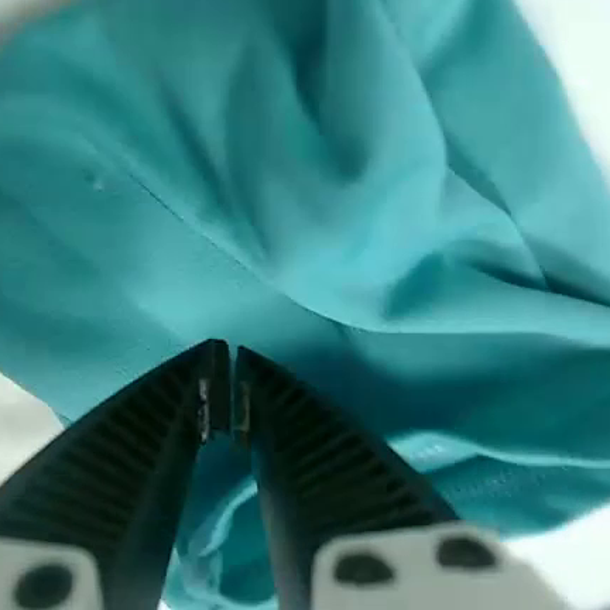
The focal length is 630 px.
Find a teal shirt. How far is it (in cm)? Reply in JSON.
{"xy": [266, 172], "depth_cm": 14.7}
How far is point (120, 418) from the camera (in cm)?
10.5
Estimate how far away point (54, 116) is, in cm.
14.5
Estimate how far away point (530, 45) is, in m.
0.147
